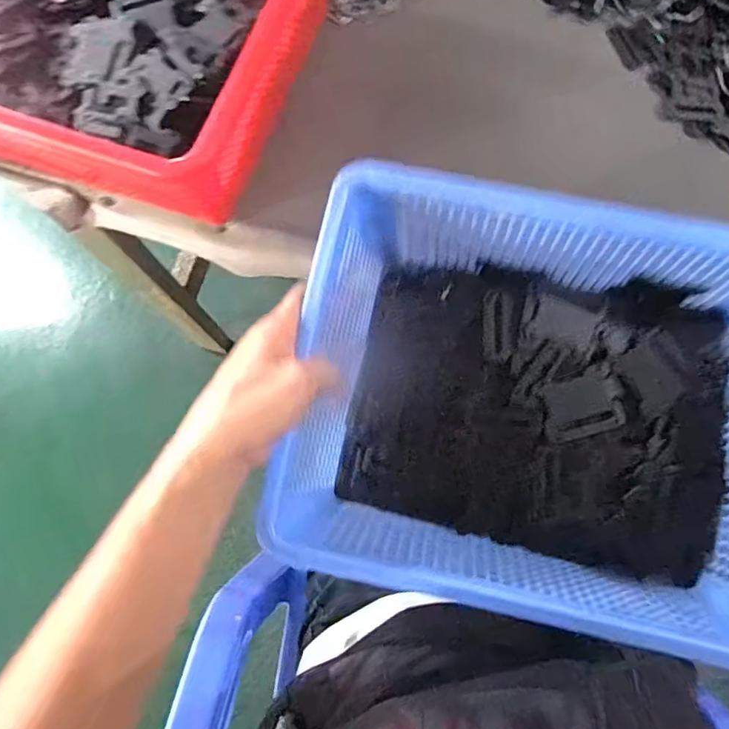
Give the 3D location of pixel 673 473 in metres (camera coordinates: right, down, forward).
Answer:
(0.201, 0.071, 0.337)

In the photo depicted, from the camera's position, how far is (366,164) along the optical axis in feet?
1.073

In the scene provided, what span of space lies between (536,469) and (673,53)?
1.425 ft

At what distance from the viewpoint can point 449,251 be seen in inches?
15.35

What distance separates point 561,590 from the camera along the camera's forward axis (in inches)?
12.11

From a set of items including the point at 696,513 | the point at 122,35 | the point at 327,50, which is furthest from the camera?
the point at 327,50

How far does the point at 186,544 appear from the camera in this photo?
0.297 meters

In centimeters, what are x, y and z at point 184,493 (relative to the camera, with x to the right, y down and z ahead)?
(-9.1, 6.6, 28.3)

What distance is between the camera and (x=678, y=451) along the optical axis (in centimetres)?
34.0

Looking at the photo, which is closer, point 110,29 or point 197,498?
point 197,498

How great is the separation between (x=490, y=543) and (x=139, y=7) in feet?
1.621

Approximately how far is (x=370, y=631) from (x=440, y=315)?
0.267 m

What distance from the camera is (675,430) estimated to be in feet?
1.120

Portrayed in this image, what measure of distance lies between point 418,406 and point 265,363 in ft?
0.424

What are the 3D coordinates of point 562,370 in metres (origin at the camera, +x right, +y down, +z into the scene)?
(0.136, 0.004, 0.358)

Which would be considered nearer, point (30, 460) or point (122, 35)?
point (122, 35)

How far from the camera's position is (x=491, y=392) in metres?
0.369

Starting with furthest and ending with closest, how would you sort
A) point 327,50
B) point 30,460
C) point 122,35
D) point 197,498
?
point 30,460 > point 327,50 > point 122,35 > point 197,498

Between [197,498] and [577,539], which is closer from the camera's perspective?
[197,498]

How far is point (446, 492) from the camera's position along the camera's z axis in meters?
0.377

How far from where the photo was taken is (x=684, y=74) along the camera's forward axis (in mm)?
490

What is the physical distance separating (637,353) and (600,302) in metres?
0.043

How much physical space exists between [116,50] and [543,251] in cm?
36.2
